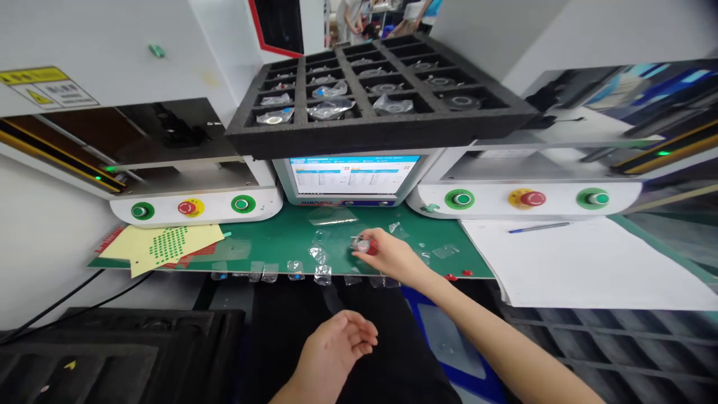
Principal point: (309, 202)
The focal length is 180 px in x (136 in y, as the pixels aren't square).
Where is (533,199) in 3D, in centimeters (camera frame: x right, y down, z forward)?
(44.9, -0.7, 35.9)

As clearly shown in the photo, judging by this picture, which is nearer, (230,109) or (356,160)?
(230,109)

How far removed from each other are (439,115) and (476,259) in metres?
0.381

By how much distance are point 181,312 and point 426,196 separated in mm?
596

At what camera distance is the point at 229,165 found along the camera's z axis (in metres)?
0.473

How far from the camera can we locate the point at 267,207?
0.433 m

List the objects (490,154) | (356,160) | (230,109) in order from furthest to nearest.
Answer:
1. (490,154)
2. (356,160)
3. (230,109)

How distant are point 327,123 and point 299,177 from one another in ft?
0.597

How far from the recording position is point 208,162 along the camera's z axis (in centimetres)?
46.3

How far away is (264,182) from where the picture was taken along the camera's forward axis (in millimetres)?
397

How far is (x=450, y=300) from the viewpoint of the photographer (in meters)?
0.234

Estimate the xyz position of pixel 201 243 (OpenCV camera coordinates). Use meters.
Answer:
(-0.257, 0.130, 0.429)

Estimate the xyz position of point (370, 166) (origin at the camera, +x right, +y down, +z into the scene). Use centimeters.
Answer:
(11.0, -8.6, 32.1)

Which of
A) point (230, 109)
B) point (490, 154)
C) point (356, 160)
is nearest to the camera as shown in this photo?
point (230, 109)

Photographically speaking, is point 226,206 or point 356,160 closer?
point 356,160

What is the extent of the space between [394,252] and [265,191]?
0.310m

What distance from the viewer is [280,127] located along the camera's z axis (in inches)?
7.55

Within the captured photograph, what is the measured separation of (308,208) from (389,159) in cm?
25.0

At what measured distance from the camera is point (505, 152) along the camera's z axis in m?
0.400

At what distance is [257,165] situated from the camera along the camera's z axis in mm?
353

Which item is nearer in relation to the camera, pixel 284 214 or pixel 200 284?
pixel 284 214

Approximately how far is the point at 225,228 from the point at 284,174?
0.253m

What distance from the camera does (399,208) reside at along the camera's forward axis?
0.459 metres
